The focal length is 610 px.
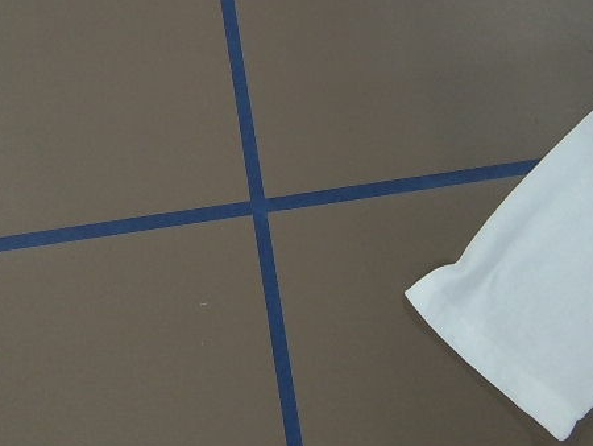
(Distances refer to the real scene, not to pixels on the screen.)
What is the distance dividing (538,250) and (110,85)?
320 mm

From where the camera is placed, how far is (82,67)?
0.434m

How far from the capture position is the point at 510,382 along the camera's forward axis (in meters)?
0.407

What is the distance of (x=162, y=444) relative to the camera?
15.39 inches

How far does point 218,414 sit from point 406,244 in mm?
167

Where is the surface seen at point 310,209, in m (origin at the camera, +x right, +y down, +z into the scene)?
(0.009, -0.010, 0.424)

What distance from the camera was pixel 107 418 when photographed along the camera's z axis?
0.392 meters

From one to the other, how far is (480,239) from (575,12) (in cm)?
19.2

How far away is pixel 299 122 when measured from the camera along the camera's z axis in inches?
17.12

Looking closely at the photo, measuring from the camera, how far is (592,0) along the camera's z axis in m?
0.463

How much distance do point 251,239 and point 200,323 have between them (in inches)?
2.56

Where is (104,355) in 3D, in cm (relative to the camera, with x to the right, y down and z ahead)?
(-12.5, 8.6, 39.9)

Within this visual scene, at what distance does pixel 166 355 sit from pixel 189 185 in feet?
0.377

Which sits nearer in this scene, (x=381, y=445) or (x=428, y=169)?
(x=381, y=445)

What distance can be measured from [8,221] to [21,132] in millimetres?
64

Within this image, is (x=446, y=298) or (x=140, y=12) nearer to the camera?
(x=446, y=298)

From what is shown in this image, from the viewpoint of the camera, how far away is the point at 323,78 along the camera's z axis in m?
0.442

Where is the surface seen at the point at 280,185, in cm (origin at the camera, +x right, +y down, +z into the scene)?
(-1.2, -2.6, 42.6)

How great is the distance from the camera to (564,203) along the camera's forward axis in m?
0.431

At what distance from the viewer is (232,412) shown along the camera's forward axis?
397 millimetres

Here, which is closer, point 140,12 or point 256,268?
point 256,268
